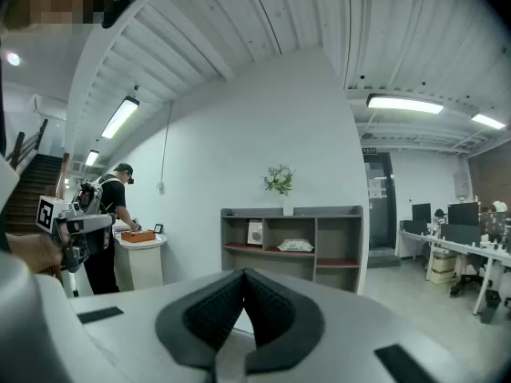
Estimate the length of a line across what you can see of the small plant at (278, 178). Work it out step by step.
Actual span ≈ 15.7 cm
Endpoints: (275, 189), (282, 165)
Span in the image = √((282 − 275)² + (189 − 165)²) = 25 px
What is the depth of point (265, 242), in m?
0.85
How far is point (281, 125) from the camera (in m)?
0.96
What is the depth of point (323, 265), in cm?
67.1
